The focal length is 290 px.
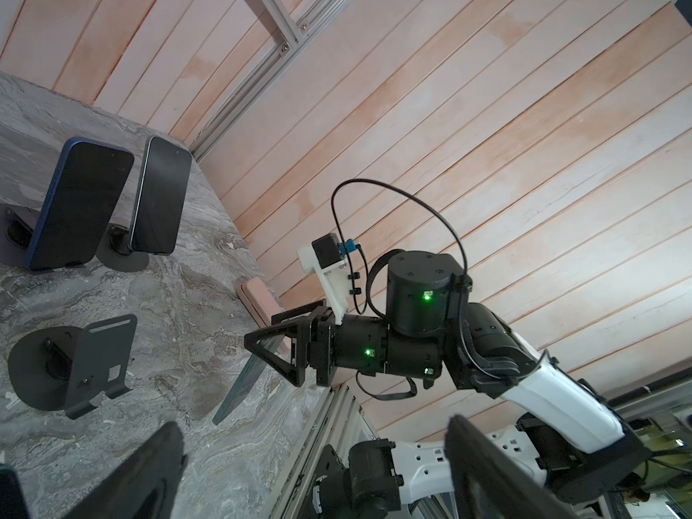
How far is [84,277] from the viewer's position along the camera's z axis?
334 mm

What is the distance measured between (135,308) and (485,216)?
0.704 meters

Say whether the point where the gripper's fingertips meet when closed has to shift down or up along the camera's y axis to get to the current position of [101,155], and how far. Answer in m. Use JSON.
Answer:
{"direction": "up", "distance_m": 0.152}

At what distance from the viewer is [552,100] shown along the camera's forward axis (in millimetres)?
659

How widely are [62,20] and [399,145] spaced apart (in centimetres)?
63.8

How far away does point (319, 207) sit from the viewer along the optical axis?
76.8cm

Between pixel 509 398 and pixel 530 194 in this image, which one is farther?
pixel 530 194

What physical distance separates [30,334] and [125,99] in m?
0.495

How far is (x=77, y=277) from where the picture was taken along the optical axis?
0.326 meters

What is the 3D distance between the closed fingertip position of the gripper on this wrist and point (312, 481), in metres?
0.478

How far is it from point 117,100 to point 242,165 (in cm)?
30.5

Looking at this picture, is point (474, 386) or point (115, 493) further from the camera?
point (474, 386)

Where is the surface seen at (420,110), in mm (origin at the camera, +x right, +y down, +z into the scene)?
(165, -320, 703)

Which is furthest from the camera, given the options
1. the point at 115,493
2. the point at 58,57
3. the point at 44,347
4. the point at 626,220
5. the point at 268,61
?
the point at 268,61

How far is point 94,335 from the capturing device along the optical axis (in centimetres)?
23.8

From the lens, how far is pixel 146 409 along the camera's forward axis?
315 millimetres

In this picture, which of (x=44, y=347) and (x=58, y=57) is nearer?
(x=44, y=347)

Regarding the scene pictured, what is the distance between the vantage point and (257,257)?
2.664 feet

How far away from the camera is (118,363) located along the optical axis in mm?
273

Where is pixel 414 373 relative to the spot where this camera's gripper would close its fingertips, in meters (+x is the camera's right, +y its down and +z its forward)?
(0.081, 0.058, 0.218)

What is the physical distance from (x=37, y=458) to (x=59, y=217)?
0.208 metres

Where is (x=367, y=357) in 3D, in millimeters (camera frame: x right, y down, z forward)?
(21, 98, 313)

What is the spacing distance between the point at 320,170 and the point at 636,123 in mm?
638

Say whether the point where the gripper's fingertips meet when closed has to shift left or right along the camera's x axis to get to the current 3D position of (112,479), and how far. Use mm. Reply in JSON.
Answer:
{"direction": "left", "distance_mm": 45}

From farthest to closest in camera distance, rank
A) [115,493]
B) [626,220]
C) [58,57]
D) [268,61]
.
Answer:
[268,61]
[626,220]
[58,57]
[115,493]

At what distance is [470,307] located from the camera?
347mm

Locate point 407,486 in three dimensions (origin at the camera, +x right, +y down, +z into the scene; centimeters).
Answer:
(8.5, 30.3, 41.8)
